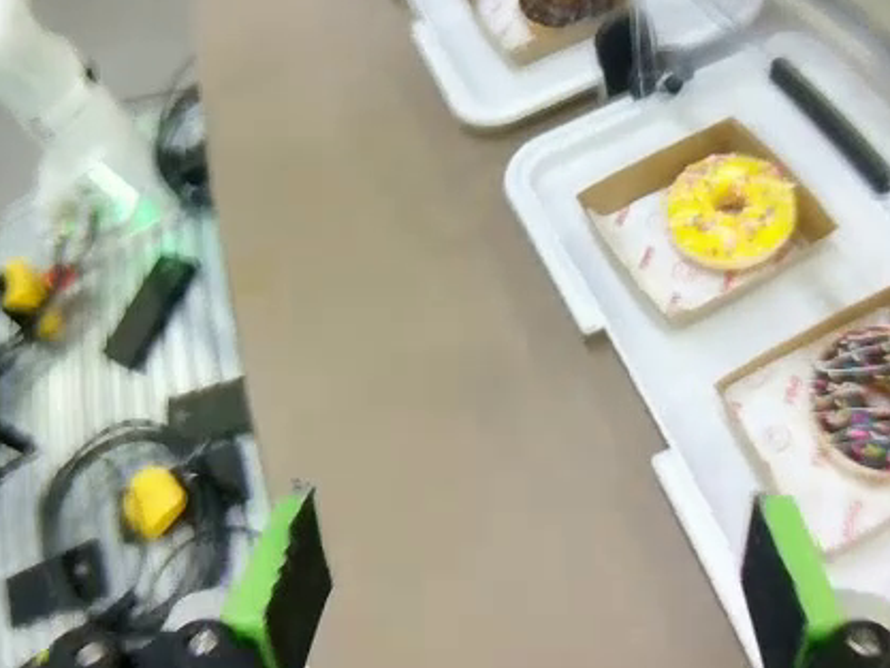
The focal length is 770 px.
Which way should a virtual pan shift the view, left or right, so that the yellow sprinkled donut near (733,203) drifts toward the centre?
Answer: Right.
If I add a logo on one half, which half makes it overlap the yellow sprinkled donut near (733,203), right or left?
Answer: Right.
